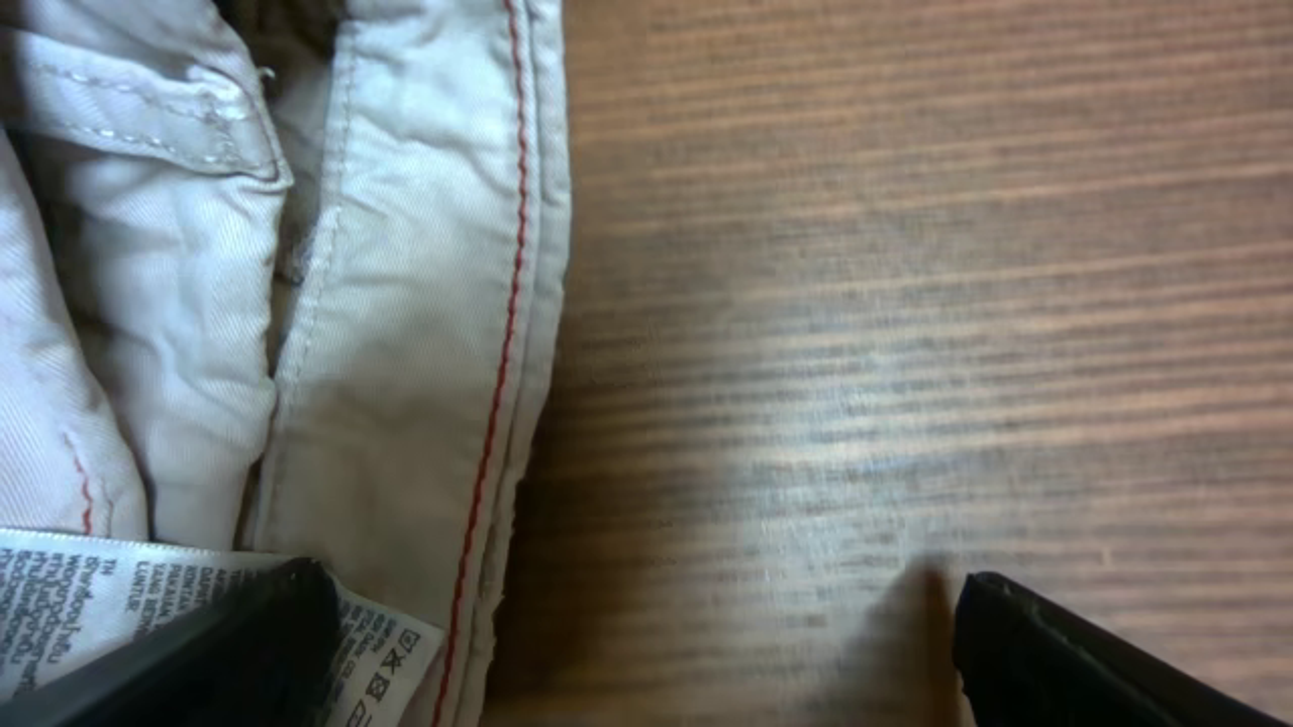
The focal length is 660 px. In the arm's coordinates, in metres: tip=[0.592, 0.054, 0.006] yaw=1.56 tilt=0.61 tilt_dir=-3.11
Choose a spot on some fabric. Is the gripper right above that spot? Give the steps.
Fabric: at (289, 182)
Spot straight below the gripper: (645, 583)
Error right in the picture ≈ -0.053 m
Error up in the picture ≈ 0.060 m
Picture right, in the arm's axes = (cos(yaw), sin(yaw)) = (cos(1.56), sin(1.56)) = (0.011, 1.000)
Picture up, in the arm's axes = (-sin(yaw), cos(yaw)) = (-1.000, 0.011)
Move = error right × picture right + error up × picture up = -0.053 × (0.011, 1.000) + 0.060 × (-1.000, 0.011) = (-0.061, -0.052) m
Goal = tip + move = (0.592, 0.054) + (-0.061, -0.052) = (0.531, 0.002) m
Distance to move = √((-0.061)² + (-0.052)²) = 0.080 m
Lined up (within 0.02 m)? 0.080 ≥ 0.02, so no
